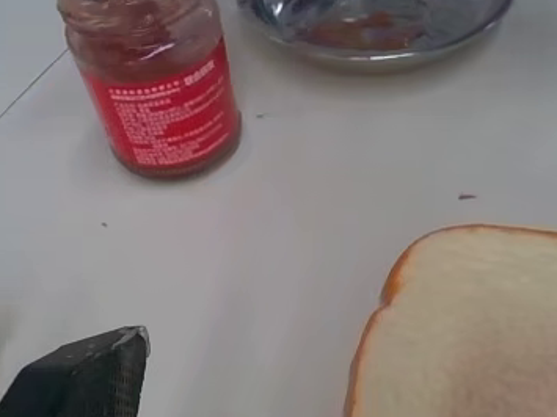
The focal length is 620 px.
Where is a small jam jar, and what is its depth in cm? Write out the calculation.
Position in the image: (146, 44)
Endpoints: (83, 77), (222, 31)
Size in the image = sqrt((222 - 83)^2 + (77 - 31)^2) = 146 px
True size: about 5.3 cm
Depth = focal length * true size / size in the image = 620 * 5.3 / 146 = 22.5 cm
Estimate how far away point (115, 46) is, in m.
0.208
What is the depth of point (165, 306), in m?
0.220
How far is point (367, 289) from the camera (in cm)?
21.8
